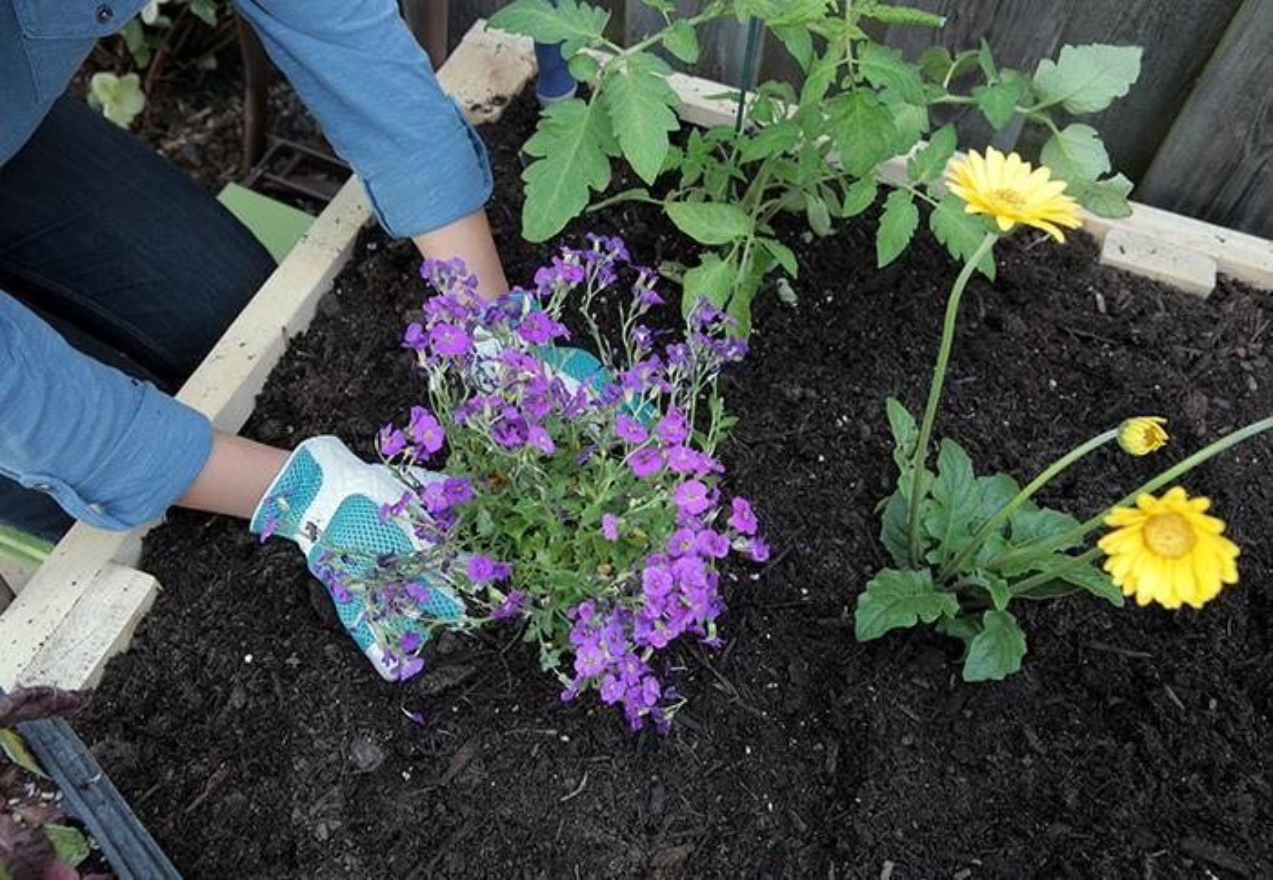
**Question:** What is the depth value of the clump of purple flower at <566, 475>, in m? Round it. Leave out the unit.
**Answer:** 1.19

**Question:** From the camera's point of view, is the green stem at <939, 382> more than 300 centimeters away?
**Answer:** No.

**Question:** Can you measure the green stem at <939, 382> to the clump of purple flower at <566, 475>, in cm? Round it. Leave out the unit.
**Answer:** 27

